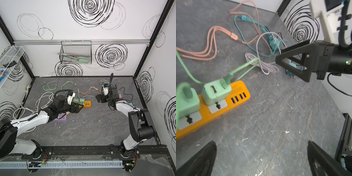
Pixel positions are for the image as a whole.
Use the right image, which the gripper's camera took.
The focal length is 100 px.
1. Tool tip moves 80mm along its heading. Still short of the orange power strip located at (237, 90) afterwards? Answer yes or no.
yes
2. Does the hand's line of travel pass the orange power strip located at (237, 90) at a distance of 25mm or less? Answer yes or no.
no
